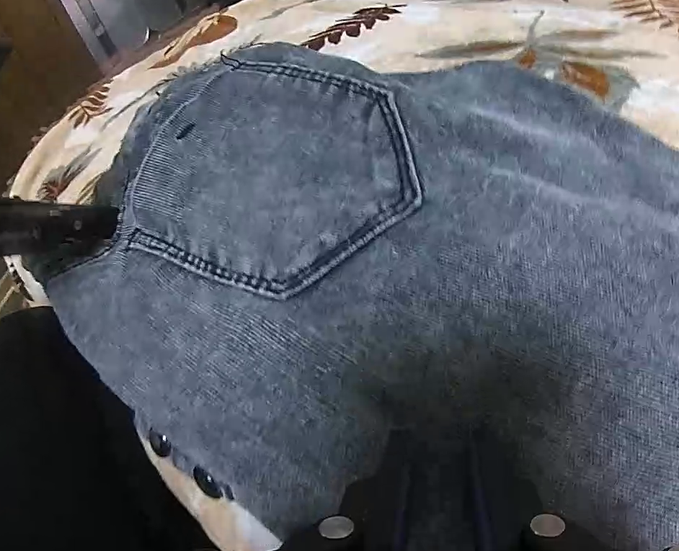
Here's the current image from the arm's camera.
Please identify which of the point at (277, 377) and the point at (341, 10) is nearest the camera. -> The point at (277, 377) is nearer the lens.
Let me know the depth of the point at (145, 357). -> 18.9 cm.
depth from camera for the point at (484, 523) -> 7.3 cm, roughly.
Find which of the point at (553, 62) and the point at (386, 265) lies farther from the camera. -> Probably the point at (553, 62).
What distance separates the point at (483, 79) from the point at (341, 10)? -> Roughly 34.9 cm.
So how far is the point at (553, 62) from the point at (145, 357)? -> approx 30.5 cm
